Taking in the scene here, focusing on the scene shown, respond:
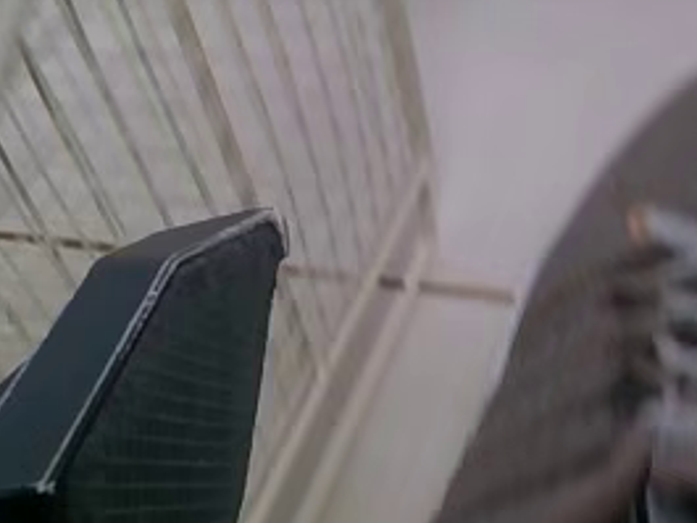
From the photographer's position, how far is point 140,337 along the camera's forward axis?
0.242ft

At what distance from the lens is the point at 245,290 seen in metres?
0.096

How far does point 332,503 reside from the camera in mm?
244

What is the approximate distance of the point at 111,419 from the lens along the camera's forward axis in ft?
0.226

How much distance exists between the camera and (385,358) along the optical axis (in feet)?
0.889

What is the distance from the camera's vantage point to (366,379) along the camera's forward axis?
26.7 centimetres

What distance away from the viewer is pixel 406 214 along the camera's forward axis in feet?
0.972

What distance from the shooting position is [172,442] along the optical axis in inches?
3.03

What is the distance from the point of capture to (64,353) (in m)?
0.073
